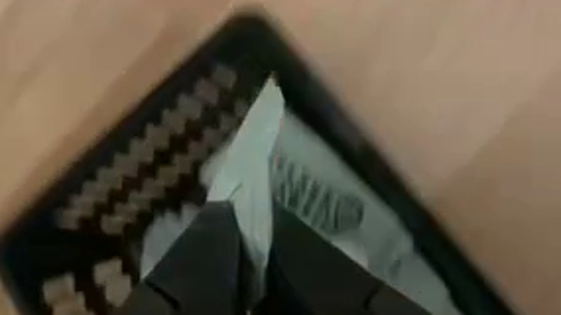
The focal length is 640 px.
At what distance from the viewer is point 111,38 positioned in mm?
241

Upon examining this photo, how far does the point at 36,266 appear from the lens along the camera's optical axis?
0.200m

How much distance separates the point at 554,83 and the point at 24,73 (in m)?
0.192

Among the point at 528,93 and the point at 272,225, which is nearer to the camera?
the point at 272,225

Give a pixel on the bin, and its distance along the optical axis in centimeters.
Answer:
[117,178], 19.5 centimeters

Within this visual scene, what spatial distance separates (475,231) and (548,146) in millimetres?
32

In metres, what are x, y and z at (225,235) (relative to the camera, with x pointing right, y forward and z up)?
(-0.008, 0.090, -0.011)

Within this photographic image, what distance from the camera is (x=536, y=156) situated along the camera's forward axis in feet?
0.655

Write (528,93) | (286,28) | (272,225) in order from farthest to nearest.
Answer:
(286,28) → (528,93) → (272,225)

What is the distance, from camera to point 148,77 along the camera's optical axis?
0.236 meters

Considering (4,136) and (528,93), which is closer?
(528,93)

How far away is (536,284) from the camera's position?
7.83 inches

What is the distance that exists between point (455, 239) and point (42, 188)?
0.154 m

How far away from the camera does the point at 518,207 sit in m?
0.201

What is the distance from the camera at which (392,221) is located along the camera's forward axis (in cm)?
19.1

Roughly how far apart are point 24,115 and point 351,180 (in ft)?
0.466

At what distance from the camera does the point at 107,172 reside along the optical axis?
19.4cm

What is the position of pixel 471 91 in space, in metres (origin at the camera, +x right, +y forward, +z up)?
(0.056, 0.205, 0.020)
